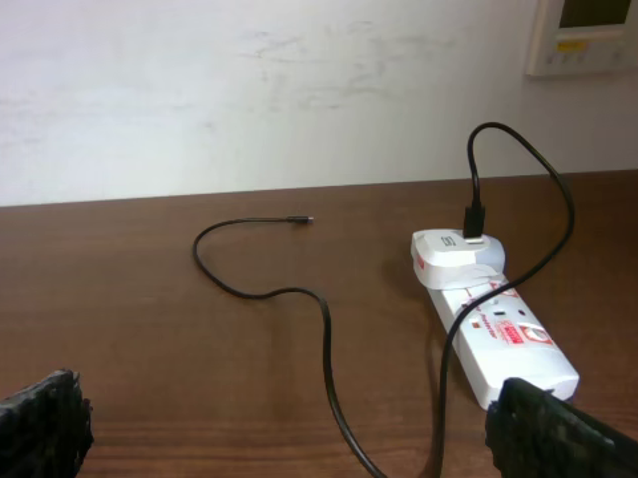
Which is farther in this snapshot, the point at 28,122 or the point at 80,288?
the point at 28,122

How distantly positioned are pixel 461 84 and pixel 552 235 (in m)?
0.225

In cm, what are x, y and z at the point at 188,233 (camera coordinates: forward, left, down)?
(51.8, 16.0, -0.7)

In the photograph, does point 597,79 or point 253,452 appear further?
point 597,79

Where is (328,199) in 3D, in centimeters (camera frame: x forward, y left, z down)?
(59.3, -1.3, -5.4)

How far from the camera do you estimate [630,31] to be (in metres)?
0.547

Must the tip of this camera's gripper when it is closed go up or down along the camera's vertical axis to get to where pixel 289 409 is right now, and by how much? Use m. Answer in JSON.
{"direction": "down", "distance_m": 0.084}

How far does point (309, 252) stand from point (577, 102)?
428mm

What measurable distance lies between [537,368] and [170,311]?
0.298 meters

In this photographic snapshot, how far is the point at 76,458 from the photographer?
8.9 cm

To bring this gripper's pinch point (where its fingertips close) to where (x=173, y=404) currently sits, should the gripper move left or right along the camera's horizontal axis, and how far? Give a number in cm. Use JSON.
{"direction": "left", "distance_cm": 9.7}

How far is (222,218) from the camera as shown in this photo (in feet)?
1.810

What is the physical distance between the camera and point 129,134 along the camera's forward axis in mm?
565

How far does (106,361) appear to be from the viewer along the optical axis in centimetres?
33.5

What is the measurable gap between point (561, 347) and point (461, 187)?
315mm

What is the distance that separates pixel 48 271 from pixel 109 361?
0.182 metres

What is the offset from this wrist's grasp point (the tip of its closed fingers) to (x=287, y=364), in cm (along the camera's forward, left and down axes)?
(23.8, 1.8, 6.3)

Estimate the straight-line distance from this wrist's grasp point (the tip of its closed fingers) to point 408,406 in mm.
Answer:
229

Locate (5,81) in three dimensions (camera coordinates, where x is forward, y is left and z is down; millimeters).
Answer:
(517, 397, -200)

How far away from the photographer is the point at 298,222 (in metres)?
0.537

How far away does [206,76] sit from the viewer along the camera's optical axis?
53.8 centimetres

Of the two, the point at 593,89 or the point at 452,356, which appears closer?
the point at 452,356

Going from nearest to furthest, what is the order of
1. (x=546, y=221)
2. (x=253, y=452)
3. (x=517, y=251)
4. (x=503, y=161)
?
(x=253, y=452), (x=517, y=251), (x=546, y=221), (x=503, y=161)

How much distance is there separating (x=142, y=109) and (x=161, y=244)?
0.191 metres

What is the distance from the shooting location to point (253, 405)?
299 mm

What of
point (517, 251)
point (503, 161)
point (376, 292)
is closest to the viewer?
point (376, 292)

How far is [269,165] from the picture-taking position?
1.984ft
